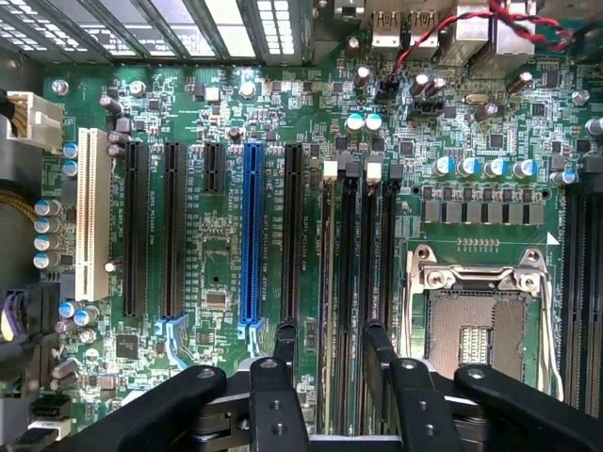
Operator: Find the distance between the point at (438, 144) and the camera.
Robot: 19.1 centimeters.
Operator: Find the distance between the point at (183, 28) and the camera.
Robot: 16.3 centimeters.
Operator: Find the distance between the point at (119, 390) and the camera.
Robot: 19.8 centimeters.
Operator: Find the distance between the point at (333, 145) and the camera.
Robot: 19.3 centimeters.
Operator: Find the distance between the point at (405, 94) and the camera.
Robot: 19.1 centimeters.
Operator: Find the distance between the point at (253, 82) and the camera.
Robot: 19.4 centimeters.
